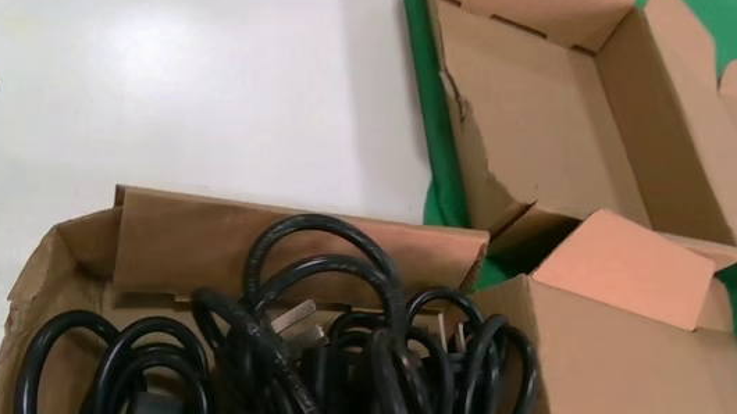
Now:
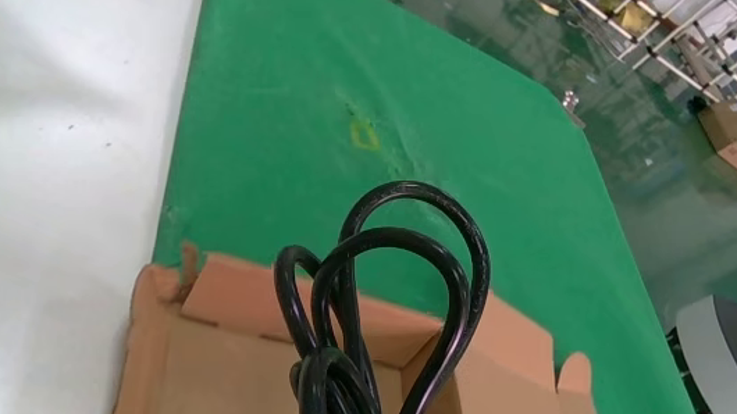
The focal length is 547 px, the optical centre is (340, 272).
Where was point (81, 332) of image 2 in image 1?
[370, 3]
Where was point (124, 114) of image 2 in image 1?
out of view
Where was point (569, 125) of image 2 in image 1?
out of view
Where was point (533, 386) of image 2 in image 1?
[702, 79]
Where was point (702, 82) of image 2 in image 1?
out of view
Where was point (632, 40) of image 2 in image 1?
out of view
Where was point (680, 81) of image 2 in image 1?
out of view
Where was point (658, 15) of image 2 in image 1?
out of view
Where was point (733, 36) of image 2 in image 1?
out of view
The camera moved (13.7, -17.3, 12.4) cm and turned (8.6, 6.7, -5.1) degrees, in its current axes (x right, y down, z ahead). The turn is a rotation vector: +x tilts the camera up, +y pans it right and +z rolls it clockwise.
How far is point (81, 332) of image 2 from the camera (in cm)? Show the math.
Match in image 1: (370, 3)
Lens distortion: small
With the camera's turn undone = (370, 3) rotated by (-8.6, -6.7, 5.1) degrees = (325, 100)
Disparity in x = 325 - 81 = 244 px
Pixels from centre = 325 - 340 = -15 px
Depth = (focal length × move right - pixels from centre × move ahead) / disparity = (547 × 13.7 - (-15) × 12.4) / 244 = (7493.9 - (-186)) / 244 = 7679.9 / 244 = 31.5 cm
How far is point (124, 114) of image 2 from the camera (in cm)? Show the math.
Match in image 1: out of view, so can't triangulate
Depth by eye ≈ 40.5 cm
